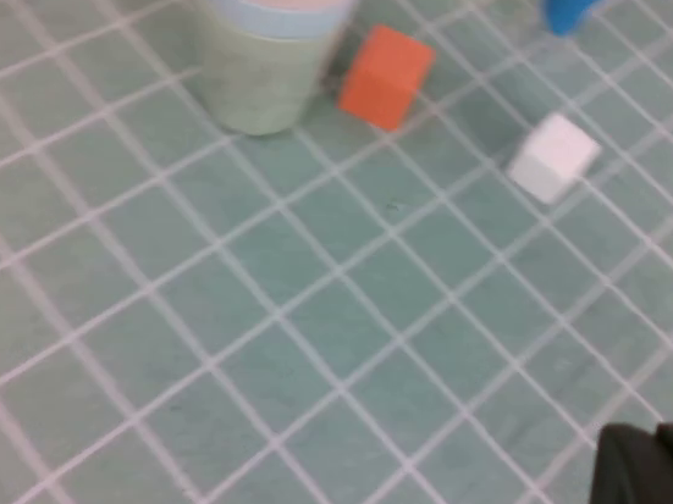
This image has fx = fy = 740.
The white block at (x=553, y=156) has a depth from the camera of 0.41 m.
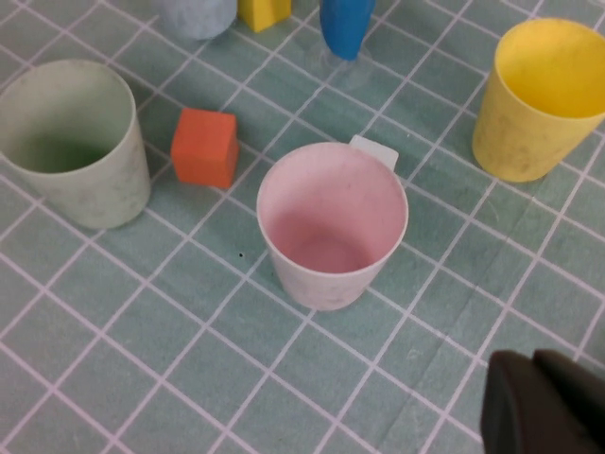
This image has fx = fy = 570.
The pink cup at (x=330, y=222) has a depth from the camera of 0.37 m.
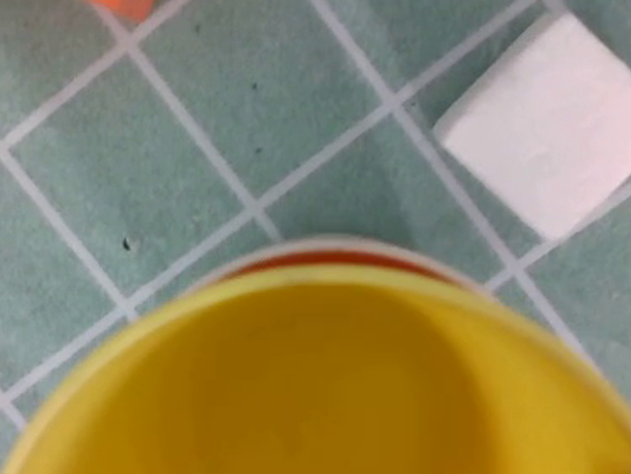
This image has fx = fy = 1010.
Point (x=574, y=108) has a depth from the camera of 0.23 m.
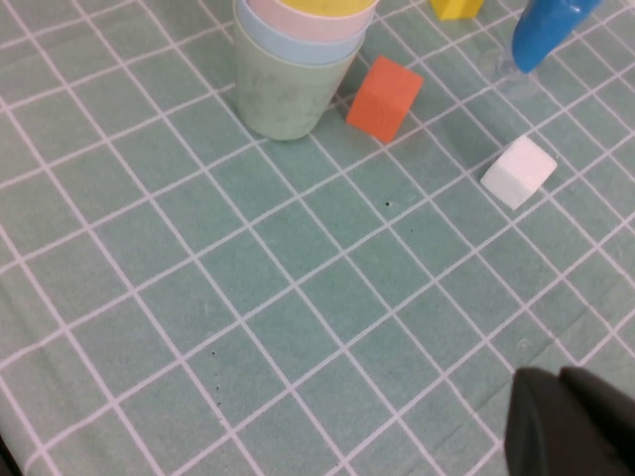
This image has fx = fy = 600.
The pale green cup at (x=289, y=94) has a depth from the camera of 0.36 m.
